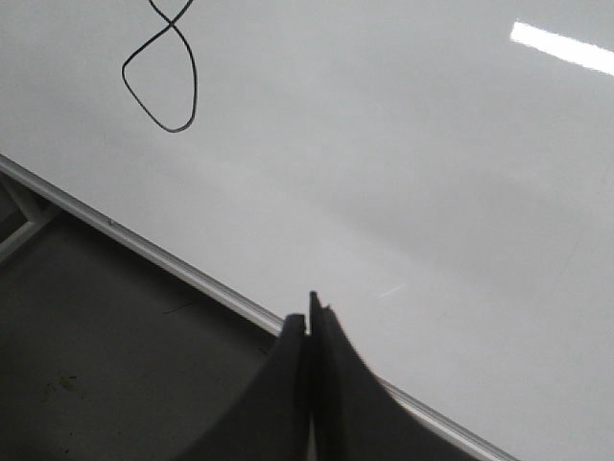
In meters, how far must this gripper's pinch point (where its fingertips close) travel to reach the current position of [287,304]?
0.299

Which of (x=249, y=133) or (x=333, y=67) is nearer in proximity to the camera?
(x=333, y=67)

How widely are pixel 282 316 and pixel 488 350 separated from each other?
170 mm

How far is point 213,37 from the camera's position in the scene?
1.195 feet

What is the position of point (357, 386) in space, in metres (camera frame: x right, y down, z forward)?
(0.009, 0.028, 0.080)

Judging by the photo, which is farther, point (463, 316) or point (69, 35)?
point (69, 35)

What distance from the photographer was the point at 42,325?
103.0 centimetres

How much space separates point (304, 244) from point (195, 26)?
190 millimetres

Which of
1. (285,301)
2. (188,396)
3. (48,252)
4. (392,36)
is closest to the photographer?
(392,36)

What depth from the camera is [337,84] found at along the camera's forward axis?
332mm

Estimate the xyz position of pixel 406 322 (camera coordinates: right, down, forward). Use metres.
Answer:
(0.079, 0.079, 0.365)

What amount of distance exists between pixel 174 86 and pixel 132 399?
0.778 metres

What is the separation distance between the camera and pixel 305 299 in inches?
15.80

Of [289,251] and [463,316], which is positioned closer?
[463,316]

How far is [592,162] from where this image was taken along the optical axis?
279 mm

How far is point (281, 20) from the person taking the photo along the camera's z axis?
0.338 m

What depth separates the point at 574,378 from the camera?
320 mm

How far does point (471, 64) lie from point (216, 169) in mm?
213

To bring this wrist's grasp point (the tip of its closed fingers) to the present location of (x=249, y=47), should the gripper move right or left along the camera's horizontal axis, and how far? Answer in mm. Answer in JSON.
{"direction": "left", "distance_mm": 43}

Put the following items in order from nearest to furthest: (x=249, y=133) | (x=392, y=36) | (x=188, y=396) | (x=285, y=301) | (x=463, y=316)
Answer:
(x=392, y=36) < (x=463, y=316) < (x=249, y=133) < (x=285, y=301) < (x=188, y=396)

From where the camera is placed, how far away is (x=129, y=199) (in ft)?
1.480

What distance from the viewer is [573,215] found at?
29.1cm

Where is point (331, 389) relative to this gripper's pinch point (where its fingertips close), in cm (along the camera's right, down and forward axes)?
(0.2, -0.3, -3.7)

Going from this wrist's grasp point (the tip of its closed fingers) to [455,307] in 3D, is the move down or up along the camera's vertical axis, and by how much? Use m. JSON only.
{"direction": "down", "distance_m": 0.032}

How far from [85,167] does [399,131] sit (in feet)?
1.016

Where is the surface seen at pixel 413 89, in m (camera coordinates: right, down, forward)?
(0.072, -0.085, 0.311)

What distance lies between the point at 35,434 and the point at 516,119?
111.5cm
